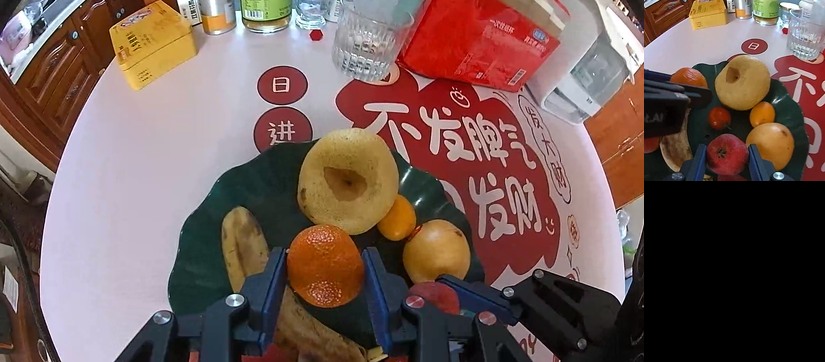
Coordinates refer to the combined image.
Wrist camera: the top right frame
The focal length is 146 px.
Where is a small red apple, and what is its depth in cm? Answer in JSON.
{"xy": [726, 153], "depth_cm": 10.5}
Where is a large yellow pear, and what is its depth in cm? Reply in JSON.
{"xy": [742, 82], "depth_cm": 15.9}
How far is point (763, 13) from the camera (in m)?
0.310
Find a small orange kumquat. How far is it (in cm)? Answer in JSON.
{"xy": [762, 114], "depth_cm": 17.0}
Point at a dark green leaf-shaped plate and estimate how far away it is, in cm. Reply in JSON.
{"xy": [795, 108], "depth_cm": 17.4}
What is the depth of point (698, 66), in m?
0.231
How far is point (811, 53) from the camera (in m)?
0.244
